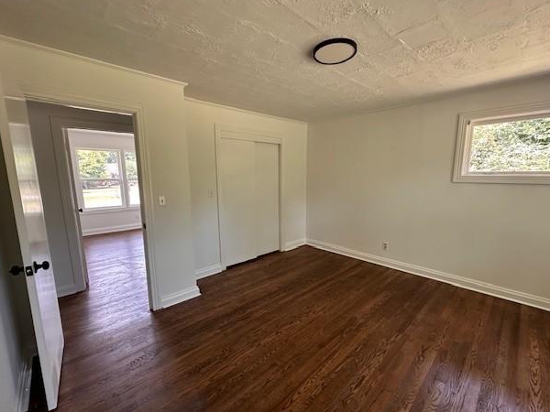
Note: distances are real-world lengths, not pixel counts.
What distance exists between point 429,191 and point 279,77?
2468 mm

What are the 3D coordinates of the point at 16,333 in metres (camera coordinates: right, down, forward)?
(-1.85, 0.92, 1.76)

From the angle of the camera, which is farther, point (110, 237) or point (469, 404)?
point (110, 237)

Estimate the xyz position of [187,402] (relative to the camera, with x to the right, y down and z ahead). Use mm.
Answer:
(-565, 1276, 1559)

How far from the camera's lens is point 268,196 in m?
4.29

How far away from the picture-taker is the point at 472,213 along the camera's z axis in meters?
2.92

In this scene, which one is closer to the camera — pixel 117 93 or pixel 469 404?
pixel 469 404

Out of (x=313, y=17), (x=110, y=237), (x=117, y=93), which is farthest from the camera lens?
(x=110, y=237)

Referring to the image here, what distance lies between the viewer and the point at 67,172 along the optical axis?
114 inches

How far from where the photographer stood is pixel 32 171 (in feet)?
6.14

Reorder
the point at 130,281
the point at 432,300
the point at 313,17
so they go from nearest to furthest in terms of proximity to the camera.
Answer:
the point at 313,17 → the point at 432,300 → the point at 130,281

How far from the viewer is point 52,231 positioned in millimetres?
2884

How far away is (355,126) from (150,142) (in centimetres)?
300

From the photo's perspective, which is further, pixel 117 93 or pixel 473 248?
pixel 473 248

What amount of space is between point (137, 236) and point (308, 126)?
4.65 meters

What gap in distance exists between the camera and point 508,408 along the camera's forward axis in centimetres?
147

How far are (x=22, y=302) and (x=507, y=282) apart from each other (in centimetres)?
481

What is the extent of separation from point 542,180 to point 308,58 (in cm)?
270

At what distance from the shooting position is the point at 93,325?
2.37 metres

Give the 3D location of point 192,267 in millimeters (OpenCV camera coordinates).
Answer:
(-965, 735, 2873)

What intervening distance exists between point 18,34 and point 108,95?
578 mm

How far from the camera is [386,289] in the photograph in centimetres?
299

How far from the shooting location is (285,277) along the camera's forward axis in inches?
133
